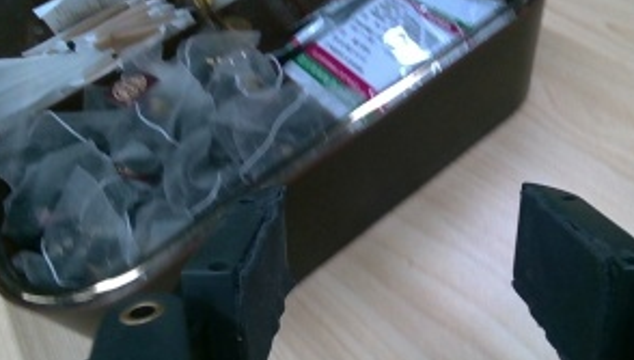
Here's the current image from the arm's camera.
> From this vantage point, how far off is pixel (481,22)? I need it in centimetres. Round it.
18
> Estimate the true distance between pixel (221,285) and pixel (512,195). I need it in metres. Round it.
0.17
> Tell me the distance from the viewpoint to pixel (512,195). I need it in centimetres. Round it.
20
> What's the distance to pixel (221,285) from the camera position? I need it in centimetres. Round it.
7
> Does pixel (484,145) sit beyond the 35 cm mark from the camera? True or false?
false
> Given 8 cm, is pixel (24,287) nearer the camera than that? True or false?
false
